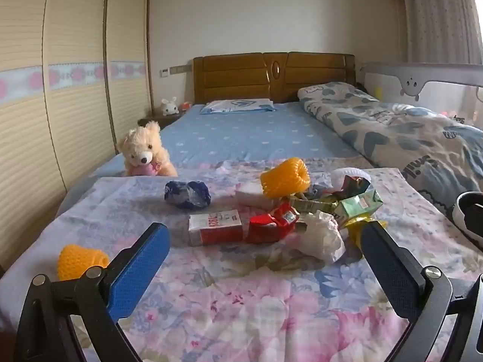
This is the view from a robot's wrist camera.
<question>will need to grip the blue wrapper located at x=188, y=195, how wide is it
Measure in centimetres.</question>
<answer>5 centimetres or so.</answer>
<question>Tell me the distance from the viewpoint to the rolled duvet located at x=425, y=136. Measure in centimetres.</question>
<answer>It's about 74 centimetres away.</answer>
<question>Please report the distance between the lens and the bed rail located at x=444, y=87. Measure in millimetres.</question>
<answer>It's 1017 millimetres away.</answer>
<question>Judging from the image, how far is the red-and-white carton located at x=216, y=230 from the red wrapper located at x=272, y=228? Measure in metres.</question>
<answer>My estimate is 0.09 metres.</answer>
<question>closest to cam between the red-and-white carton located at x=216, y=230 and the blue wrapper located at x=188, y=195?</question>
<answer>The red-and-white carton, by the look of it.</answer>
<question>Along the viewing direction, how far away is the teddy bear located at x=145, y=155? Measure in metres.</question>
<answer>Close to 0.60 metres.</answer>
